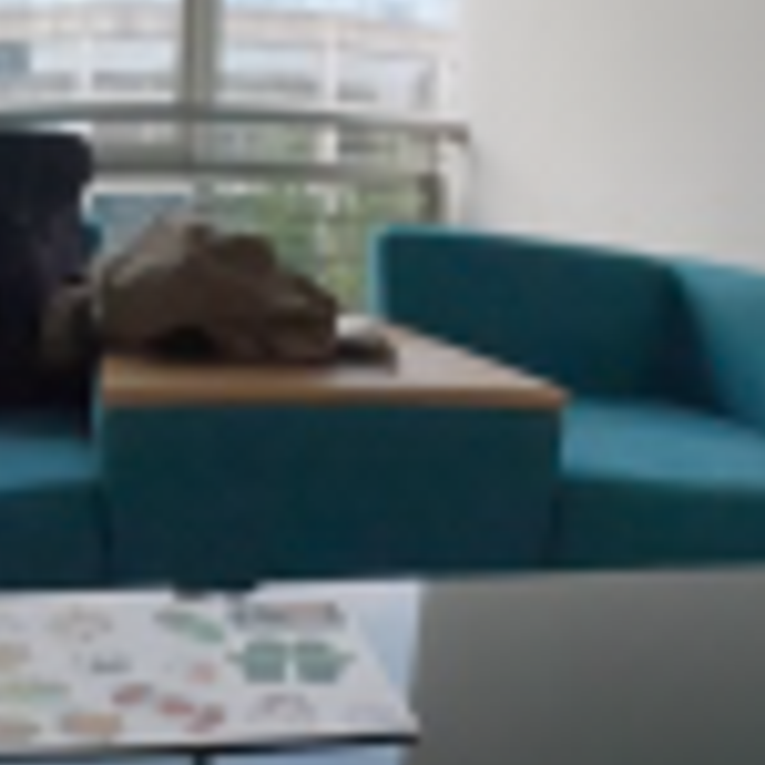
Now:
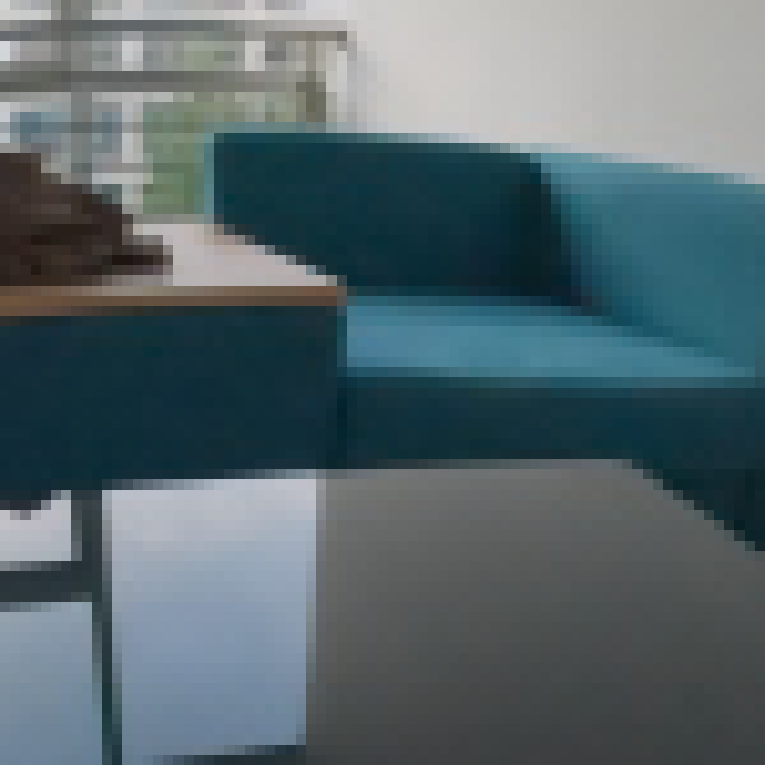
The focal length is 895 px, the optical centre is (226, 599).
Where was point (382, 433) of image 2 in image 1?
[588, 534]
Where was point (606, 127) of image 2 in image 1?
[740, 239]
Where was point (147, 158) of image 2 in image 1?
hidden
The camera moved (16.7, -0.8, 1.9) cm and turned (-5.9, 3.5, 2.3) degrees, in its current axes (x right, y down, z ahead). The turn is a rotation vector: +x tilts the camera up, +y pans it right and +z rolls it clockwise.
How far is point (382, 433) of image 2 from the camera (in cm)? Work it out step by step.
Same point in image 1: (588, 534)
Lens distortion: too large to triangulate
Estimated depth ≈ 88.8 cm
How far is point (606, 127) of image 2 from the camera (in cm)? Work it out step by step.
Same point in image 1: (740, 239)
Lens distortion: too large to triangulate
Estimated depth ≈ 130.9 cm
